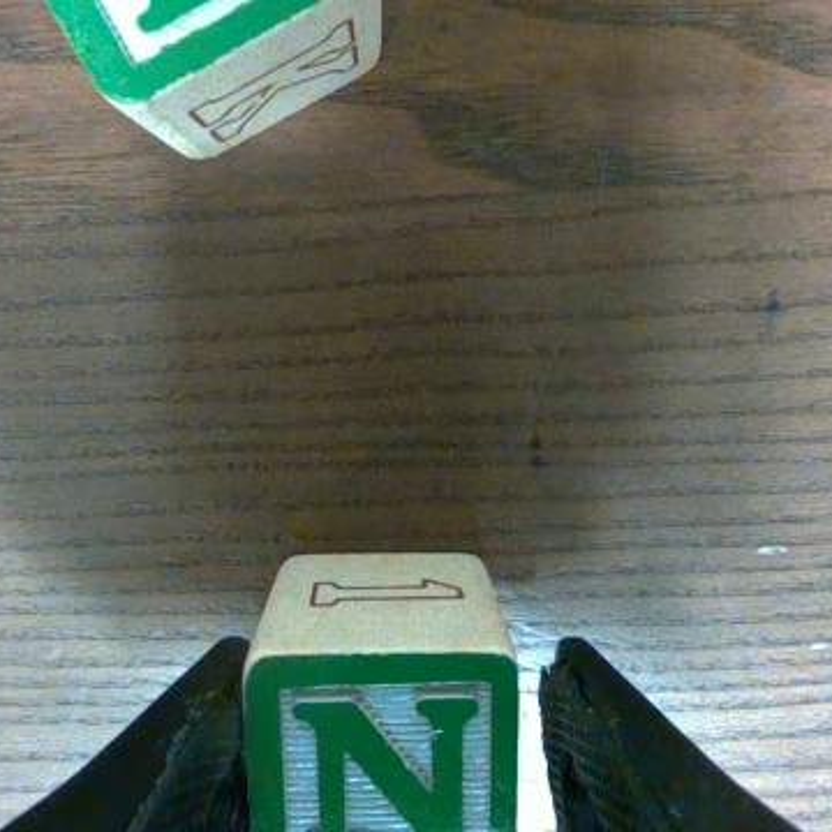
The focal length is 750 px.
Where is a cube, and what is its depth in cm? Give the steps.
Pixel: (380, 666)
Opposite edges: (246, 693), (516, 693)
Apparent span = 516 − 246 = 270 px
Actual span ≈ 2.7 cm
Depth = focal length × actual span ÷ apparent span = 750 × 2.7 ÷ 270 = 7.5 cm
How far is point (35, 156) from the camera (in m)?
0.10
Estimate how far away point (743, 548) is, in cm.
11.0
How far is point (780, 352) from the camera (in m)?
0.11
